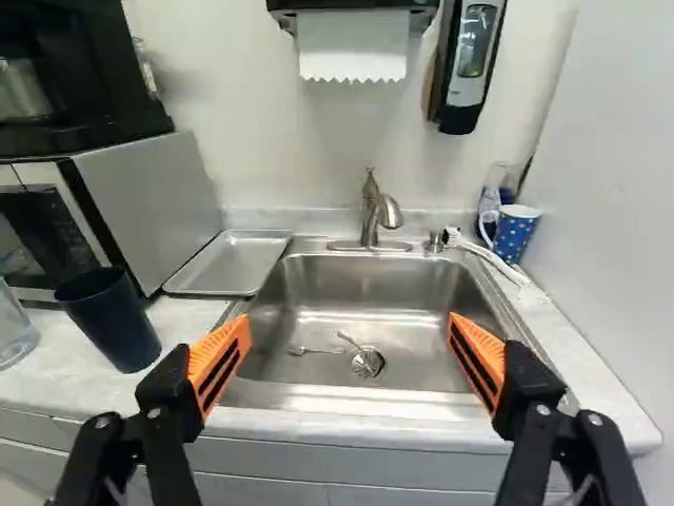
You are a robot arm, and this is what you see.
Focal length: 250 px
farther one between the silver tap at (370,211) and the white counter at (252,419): The silver tap.
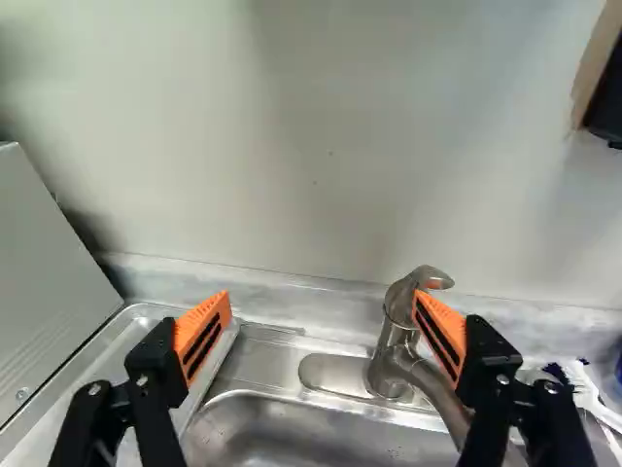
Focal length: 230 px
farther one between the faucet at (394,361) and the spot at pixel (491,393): The faucet at (394,361).
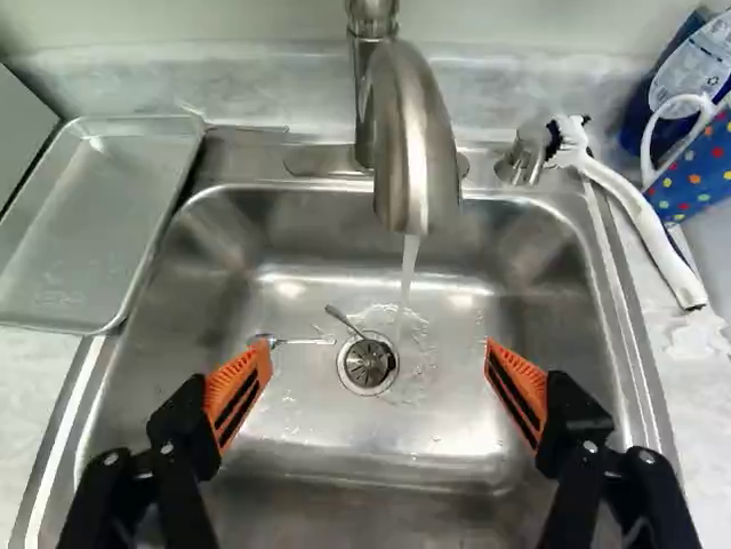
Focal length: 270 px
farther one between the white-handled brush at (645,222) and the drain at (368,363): The drain.
